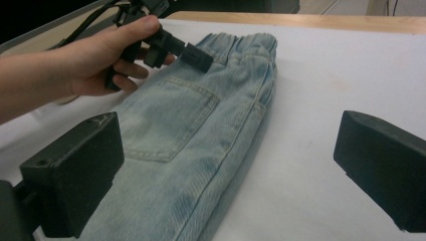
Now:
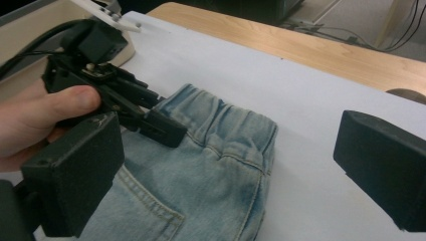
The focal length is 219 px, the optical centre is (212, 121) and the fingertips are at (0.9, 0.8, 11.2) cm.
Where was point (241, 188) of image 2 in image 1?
[257, 69]
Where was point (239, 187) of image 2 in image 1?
[255, 69]
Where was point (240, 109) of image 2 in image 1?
[250, 35]
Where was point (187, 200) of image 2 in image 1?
[220, 87]
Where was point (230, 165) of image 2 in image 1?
[248, 59]
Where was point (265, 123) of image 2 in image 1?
[268, 36]
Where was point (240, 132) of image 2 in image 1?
[252, 44]
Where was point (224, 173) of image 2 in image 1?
[244, 66]
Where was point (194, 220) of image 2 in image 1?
[226, 98]
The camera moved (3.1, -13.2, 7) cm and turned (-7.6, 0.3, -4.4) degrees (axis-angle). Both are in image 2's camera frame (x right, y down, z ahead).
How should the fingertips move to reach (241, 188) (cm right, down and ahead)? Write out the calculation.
In image 1: (257, 69)
Lens distortion: small
Corrected for the turn = (257, 69) rotated by (7.6, -0.3, 4.4) degrees = (263, 41)
Disparity in y = 41 − 188 = -147 px
Pixels from centre = 41 − 121 = -80 px
Depth = (focal length × move down − pixels from centre × move ahead) / disparity = (219 × (-13.2) − (-80) × 7) / (-147) = (-2890.8 − (-560)) / (-147) = -2330.8 / (-147) = 15.9 cm
Right of the camera = (x − centre x) × depth / focal length = (241 − 212) × 15.9 / 219 = 2.1 cm
Down from the camera = (y − centre y) × depth / focal length = (188 − 121) × 15.9 / 219 = 4.9 cm
Offset = (right, down, depth) − fingertips = (2.1, 4.9, 15.9) − (0.9, 0.8, 11.2) = (1.2, 4.1, 4.7) cm
Between the fingers? no
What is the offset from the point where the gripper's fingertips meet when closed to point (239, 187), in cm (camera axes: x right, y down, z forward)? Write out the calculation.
In image 1: (255, 69)
Lens distortion: small
Corrected for the turn = (255, 69) rotated by (7.6, -0.3, 4.4) degrees = (261, 41)
Disparity in y = 41 − 187 = -146 px
Pixels from centre = 41 − 121 = -80 px
Depth = (focal length × move down − pixels from centre × move ahead) / disparity = (219 × (-13.2) − (-80) × 7) / (-146) = (-2890.8 − (-560)) / (-146) = -2330.8 / (-146) = 16.0 cm
Right of the camera = (x − centre x) × depth / focal length = (239 − 212) × 16.0 / 219 = 2.0 cm
Down from the camera = (y − centre y) × depth / focal length = (187 − 121) × 16.0 / 219 = 4.8 cm
Offset = (right, down, depth) − fingertips = (2.0, 4.8, 16.0) − (0.9, 0.8, 11.2) = (1.1, 4.0, 4.8) cm
Between the fingers? no
